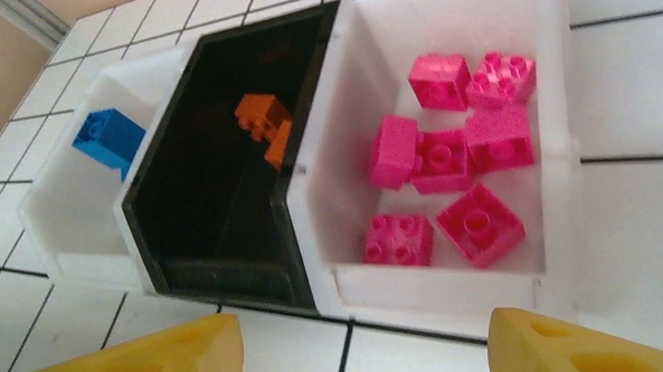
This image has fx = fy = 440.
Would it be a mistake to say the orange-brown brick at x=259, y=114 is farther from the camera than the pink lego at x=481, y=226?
no

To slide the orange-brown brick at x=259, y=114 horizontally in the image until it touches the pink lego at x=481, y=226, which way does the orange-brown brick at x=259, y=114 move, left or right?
right

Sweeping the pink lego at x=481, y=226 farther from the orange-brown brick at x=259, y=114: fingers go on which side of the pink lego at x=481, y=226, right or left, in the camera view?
left

